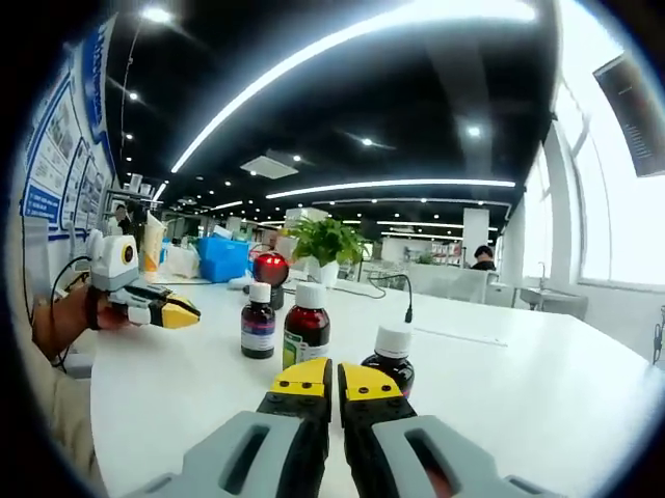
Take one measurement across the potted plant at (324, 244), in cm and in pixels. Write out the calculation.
Real size ≈ 27.1 cm
Opposite edges: (299, 221), (342, 262)
Size in the image = √((342 - 299)² + (262 - 221)²) = 59 px
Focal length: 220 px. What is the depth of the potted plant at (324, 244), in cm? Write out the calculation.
Distance from the camera = focal length · real size / size in the image = 220 · 27.1 / 59 = 101.1 cm
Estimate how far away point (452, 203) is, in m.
4.725
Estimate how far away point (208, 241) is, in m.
0.639
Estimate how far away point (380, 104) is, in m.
2.282
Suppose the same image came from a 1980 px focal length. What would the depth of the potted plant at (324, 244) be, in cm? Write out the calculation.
Distance from the camera = focal length · real size / size in the image = 1980 · 27.1 / 59 = 909.5 cm
